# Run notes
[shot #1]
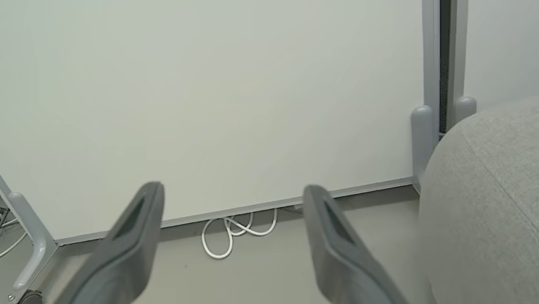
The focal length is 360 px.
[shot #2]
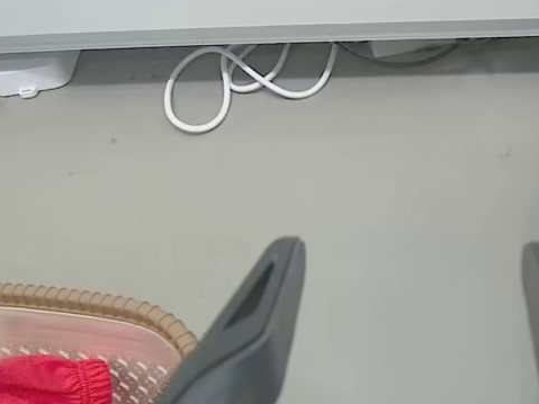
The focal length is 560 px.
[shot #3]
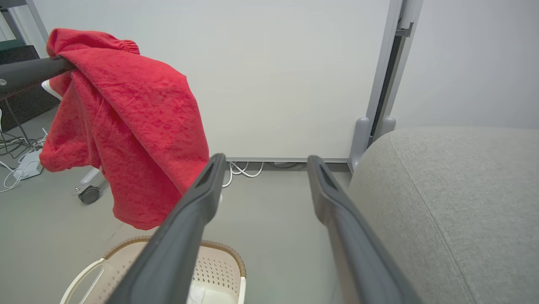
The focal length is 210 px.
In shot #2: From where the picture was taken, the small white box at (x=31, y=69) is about 75.1 cm away.
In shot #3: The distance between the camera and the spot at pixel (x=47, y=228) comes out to 64.3 cm.
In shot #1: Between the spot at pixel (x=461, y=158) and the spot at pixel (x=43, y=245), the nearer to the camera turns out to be the spot at pixel (x=461, y=158).
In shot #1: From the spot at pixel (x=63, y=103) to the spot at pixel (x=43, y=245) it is 41.0 cm.
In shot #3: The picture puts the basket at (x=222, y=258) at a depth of 42.0 cm.
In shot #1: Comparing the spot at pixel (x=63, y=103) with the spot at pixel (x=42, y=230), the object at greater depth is the spot at pixel (x=42, y=230).
